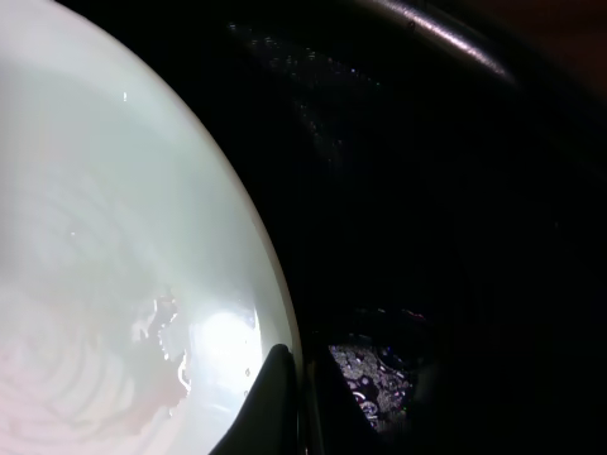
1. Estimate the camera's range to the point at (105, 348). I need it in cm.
11.0 cm.
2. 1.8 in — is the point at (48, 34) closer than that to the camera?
No.
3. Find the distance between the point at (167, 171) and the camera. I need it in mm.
97 mm.
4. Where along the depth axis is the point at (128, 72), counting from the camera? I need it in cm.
9.3 cm.
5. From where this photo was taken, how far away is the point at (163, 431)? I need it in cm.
11.1 cm.
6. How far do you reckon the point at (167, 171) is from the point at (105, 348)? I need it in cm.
5.3 cm.
